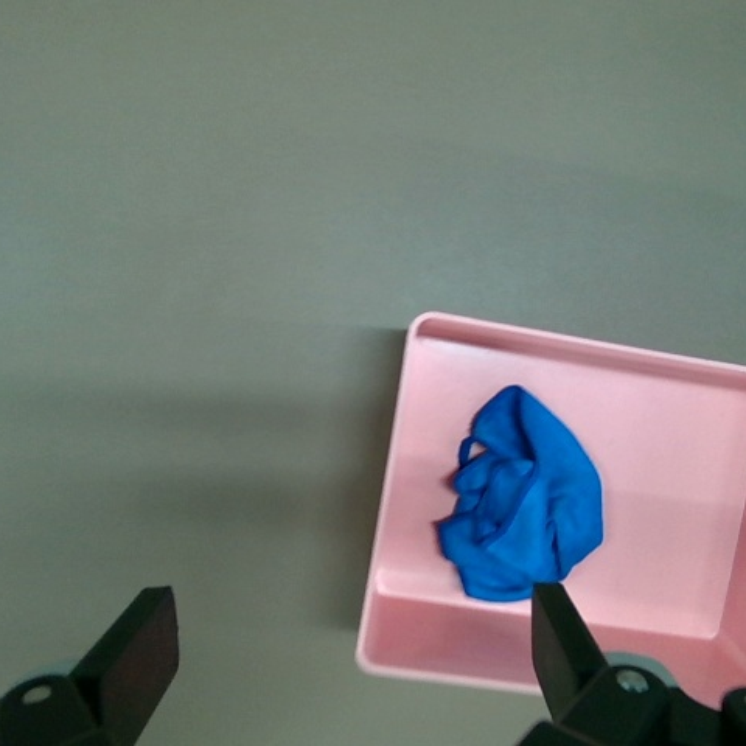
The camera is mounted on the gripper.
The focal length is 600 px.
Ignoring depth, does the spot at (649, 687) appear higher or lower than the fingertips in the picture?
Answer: In the picture, the spot at (649, 687) appears lower than the fingertips.
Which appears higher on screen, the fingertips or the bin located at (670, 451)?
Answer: In the shot, the bin located at (670, 451) appears higher than the fingertips.
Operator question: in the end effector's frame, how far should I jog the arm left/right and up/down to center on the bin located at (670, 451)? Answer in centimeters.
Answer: Shift 24.6 centimeters to the right and 4.3 centimeters down.
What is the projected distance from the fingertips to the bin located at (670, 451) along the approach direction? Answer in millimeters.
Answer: That'd be 332 millimeters.
